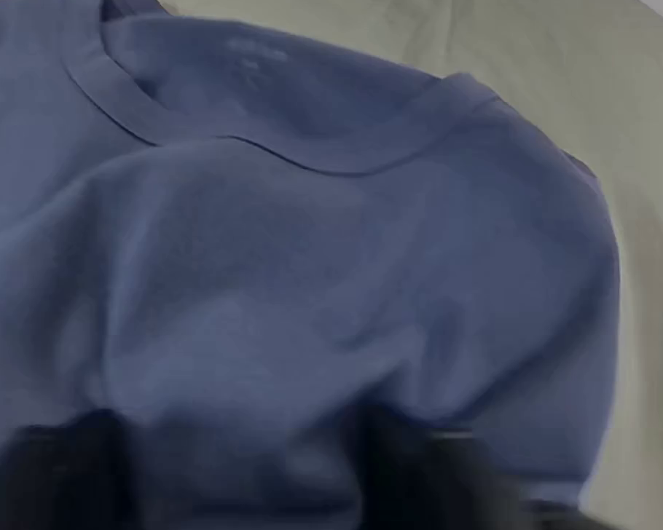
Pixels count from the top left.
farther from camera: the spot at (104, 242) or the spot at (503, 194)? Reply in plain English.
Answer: I'd go with the spot at (503, 194).
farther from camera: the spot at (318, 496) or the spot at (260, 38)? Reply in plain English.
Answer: I'd go with the spot at (260, 38).
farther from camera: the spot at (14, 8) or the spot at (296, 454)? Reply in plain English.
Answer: I'd go with the spot at (14, 8).
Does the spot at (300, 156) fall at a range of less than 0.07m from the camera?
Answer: No
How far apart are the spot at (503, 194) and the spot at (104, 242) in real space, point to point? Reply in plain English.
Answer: roughly 0.159m
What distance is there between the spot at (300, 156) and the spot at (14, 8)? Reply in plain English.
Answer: Somewhere around 0.210m.
